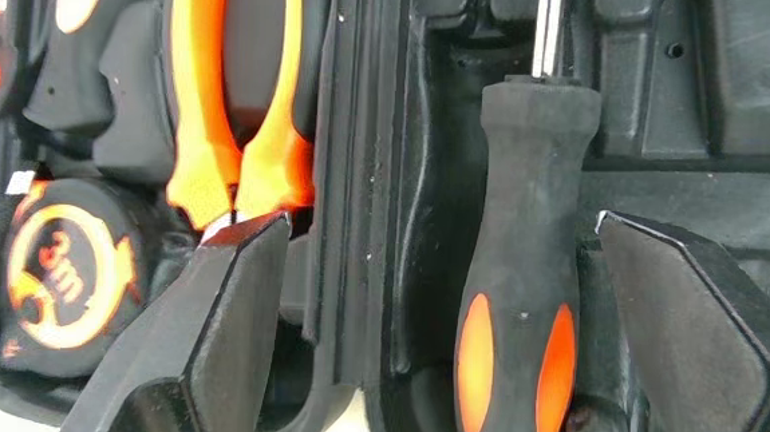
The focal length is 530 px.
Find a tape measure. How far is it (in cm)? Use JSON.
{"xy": [62, 273], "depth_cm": 15.0}
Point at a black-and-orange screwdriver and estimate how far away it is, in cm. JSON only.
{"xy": [522, 296], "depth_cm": 9.8}
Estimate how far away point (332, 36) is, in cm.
12.2
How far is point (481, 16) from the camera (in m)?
0.12
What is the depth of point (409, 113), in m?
0.12
